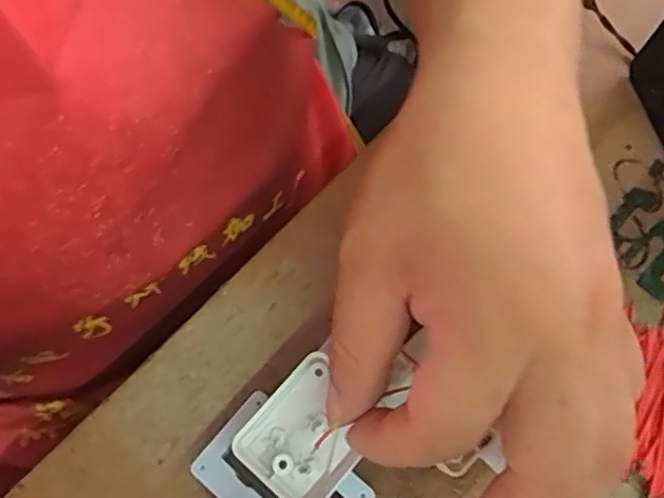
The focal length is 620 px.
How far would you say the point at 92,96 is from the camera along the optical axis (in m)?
0.18

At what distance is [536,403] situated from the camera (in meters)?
0.16

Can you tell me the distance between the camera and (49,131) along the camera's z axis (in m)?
0.17

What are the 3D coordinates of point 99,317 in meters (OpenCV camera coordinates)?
(-0.105, 0.032, 0.280)

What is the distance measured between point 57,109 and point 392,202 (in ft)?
0.31

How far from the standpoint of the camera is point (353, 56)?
455mm

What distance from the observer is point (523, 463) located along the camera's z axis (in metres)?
0.17

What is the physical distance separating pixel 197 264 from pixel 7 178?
0.412ft

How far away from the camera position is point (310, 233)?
0.925 ft

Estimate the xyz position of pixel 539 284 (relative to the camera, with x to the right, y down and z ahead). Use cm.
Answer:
(5.1, 0.9, 15.0)

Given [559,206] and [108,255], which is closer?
[559,206]

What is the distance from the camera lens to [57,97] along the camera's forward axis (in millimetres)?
170

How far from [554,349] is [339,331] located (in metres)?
0.07

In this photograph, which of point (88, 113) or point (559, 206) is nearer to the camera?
point (559, 206)

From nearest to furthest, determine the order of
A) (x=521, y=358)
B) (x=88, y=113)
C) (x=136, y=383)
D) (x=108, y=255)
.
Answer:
(x=521, y=358) → (x=88, y=113) → (x=108, y=255) → (x=136, y=383)

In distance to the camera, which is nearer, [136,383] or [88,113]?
[88,113]

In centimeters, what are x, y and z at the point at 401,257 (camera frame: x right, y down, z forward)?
(1.9, 0.3, 16.9)

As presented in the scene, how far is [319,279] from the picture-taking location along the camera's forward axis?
0.27 m

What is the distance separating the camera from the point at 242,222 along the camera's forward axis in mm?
310

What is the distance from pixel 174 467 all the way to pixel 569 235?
176 mm

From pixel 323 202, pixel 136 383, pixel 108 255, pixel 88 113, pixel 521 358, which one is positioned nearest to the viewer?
pixel 521 358

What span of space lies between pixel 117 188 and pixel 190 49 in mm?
59

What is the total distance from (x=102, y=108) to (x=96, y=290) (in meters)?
0.08
